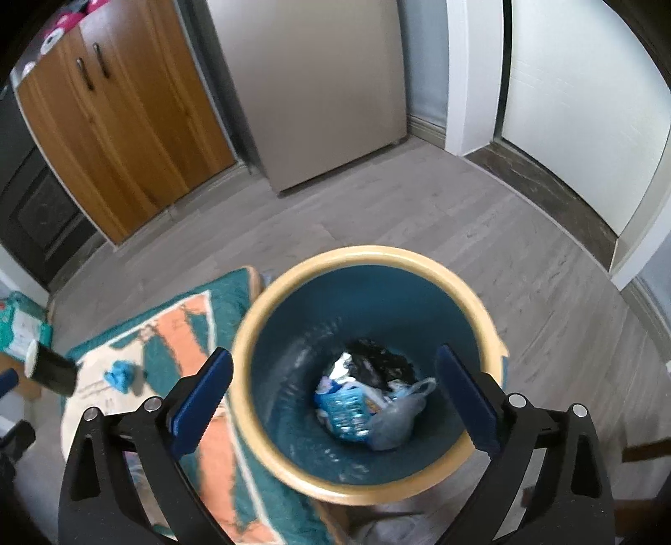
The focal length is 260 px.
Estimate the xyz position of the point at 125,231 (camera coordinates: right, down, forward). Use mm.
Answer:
(-804, -174, 733)

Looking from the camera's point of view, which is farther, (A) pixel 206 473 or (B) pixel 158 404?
(A) pixel 206 473

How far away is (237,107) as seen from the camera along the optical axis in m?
0.558

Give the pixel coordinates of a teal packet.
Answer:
[21,323]

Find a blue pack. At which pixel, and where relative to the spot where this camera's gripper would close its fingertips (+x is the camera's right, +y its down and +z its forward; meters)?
(344, 407), offset (0.013, 0.173, 0.250)

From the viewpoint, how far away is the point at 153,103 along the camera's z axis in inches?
20.10

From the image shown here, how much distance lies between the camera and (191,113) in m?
0.616

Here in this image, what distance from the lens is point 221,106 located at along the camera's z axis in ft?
2.261

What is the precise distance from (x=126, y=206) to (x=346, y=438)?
3.214ft

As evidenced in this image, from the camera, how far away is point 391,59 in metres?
0.603

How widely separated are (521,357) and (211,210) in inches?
40.41

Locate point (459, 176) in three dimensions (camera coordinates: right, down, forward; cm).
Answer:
(41.1, -33.5, 74.5)

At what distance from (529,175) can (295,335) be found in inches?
39.35

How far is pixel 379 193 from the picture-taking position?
0.744 m

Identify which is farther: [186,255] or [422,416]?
[186,255]

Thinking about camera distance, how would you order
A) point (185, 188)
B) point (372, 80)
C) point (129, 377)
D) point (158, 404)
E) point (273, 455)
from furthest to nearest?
point (185, 188)
point (372, 80)
point (129, 377)
point (273, 455)
point (158, 404)

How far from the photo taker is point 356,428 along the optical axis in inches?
14.48

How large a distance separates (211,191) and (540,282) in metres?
1.104

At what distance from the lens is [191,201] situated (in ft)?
2.773

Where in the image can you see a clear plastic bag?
(399,415)
